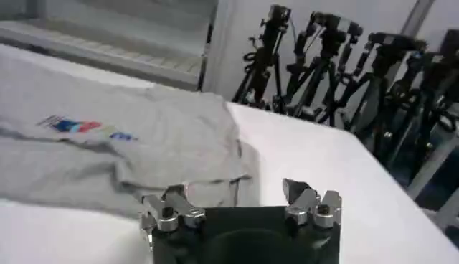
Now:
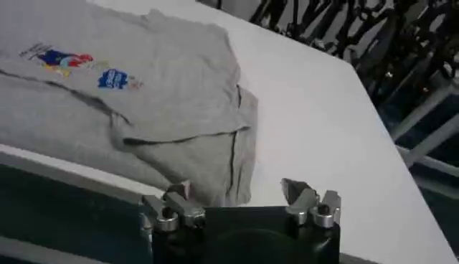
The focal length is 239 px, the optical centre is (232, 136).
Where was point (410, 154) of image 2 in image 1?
[439, 216]
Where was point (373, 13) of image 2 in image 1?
[353, 77]
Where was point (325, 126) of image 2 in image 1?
[350, 230]
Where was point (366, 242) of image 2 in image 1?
out of view
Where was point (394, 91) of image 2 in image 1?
[396, 150]
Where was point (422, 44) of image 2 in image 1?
[411, 100]
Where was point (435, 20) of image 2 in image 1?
[416, 78]
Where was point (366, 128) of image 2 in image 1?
[402, 220]
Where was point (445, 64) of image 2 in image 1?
[442, 118]
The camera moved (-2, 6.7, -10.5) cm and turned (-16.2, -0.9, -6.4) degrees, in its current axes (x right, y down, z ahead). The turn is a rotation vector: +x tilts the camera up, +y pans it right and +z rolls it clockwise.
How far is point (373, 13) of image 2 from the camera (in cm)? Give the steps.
Match in image 1: (353, 77)
Lens distortion: small
Without the rotation = (353, 77) rotated by (16.2, 0.9, 6.4) degrees = (382, 14)
Disparity in x = 382 - 373 = 9 px, too small to triangulate
Depth by eye: about 119.0 cm
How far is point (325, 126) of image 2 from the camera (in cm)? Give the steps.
Match in image 1: (350, 230)
Lens distortion: small
Without the rotation = (350, 230) rotated by (16.2, 0.9, 6.4) degrees = (339, 170)
Disparity in y = 170 - 126 = 44 px
Pixels from centre = 170 - 136 = 34 px
Depth = (focal length * move down - pixels from centre * move ahead) / disparity = (239 * 6.7 - 34 * (-10.5)) / 44 = (1601.3 - (-357)) / 44 = 1958.3 / 44 = 44.5 cm
